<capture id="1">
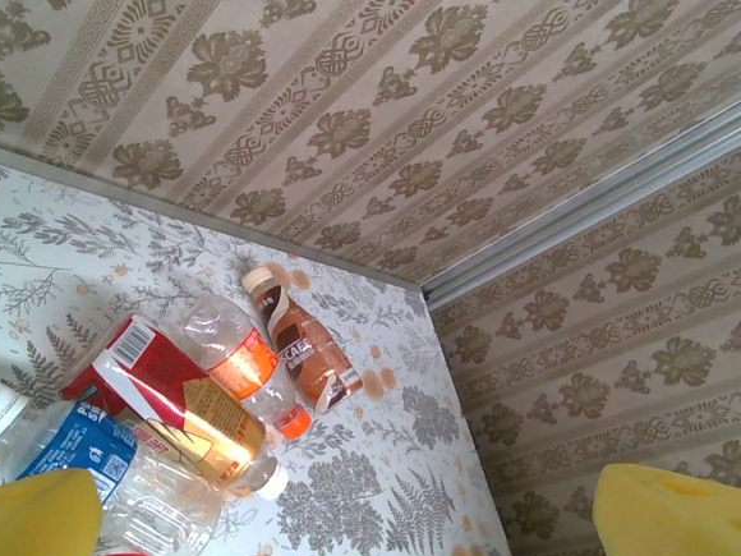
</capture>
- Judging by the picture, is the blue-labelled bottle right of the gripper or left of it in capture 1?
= left
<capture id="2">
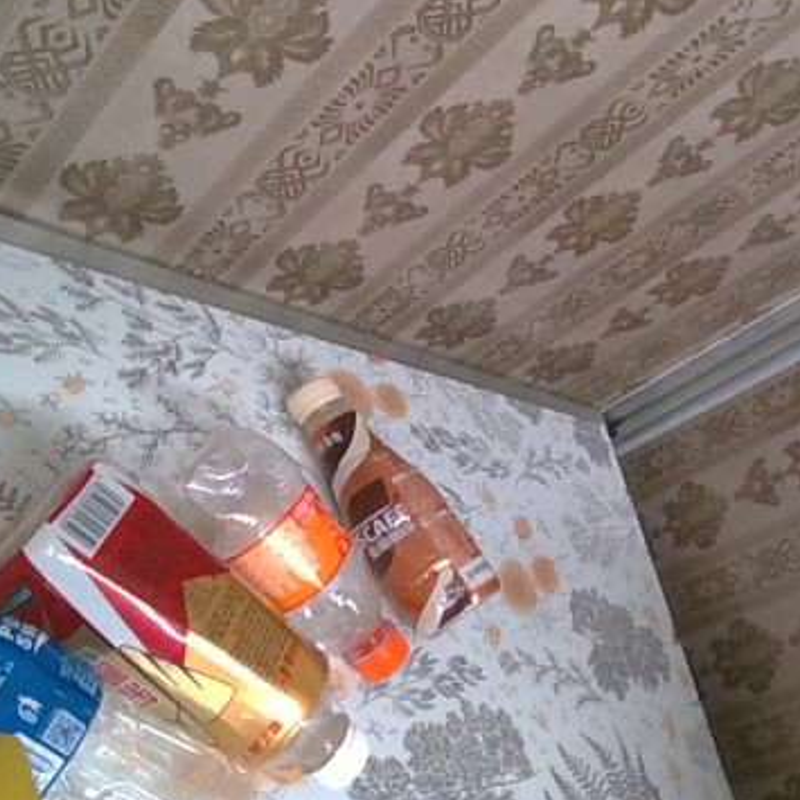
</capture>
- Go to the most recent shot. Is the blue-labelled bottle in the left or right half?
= left
